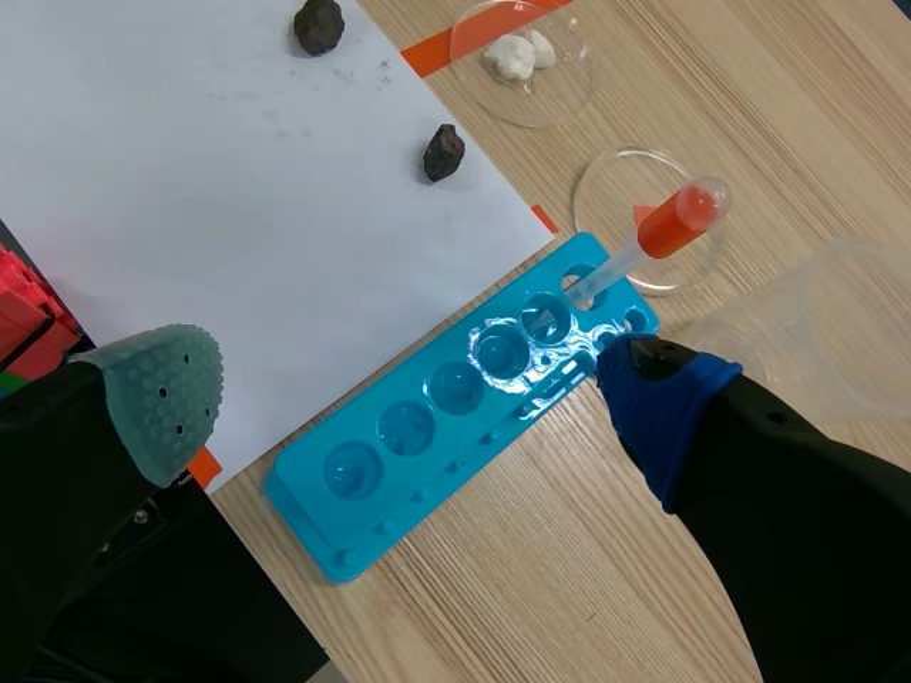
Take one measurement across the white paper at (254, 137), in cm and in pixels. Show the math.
True span ~ 21.3 cm
Endpoints: (55, 287), (385, 40)
Span in pixels = sqrt((385 - 55)**2 + (287 - 40)**2) = 412 px
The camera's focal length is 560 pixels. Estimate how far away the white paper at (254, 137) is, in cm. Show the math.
Distance = focal length * true span / span in pixels = 560 * 21.3 / 412 = 29.0 cm
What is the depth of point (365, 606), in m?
0.238
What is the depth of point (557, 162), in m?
0.323
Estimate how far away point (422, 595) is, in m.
0.244
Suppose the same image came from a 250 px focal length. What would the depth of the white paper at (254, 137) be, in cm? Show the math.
Distance = focal length * true span / span in pixels = 250 * 21.3 / 412 = 12.9 cm
